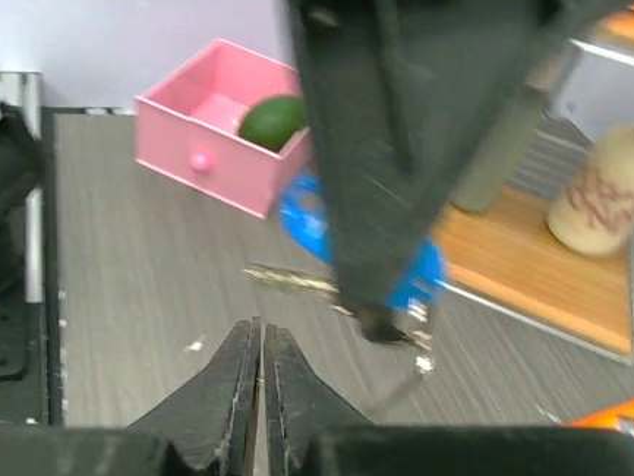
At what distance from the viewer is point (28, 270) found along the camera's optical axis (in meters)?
0.447

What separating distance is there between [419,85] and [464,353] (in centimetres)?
39.3

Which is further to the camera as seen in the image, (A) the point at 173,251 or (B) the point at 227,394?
(A) the point at 173,251

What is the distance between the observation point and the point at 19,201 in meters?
0.368

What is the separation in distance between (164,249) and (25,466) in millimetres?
487

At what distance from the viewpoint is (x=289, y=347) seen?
0.402ft

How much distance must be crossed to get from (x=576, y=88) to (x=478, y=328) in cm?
52.8

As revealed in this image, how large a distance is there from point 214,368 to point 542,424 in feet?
1.407

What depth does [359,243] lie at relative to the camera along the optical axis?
14.9 centimetres

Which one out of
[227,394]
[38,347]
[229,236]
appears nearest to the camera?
[227,394]

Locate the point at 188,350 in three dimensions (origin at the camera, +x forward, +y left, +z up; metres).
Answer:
(0.433, 0.100, -0.087)

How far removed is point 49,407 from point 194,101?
38.2cm

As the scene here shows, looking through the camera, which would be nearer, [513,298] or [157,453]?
[157,453]

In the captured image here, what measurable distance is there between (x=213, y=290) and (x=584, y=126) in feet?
2.126

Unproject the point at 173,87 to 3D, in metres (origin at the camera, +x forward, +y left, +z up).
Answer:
(0.580, 0.146, 0.153)

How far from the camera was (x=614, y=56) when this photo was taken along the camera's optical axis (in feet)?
1.314

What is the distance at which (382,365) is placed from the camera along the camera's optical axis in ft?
1.539

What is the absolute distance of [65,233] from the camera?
48.8cm

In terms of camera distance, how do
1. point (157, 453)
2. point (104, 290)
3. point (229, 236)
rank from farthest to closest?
point (229, 236) > point (104, 290) > point (157, 453)

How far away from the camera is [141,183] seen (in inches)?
21.94

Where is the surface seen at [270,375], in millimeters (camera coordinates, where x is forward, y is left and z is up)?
(104, 9, -25)

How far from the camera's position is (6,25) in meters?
0.606

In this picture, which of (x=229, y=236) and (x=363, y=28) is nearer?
(x=363, y=28)
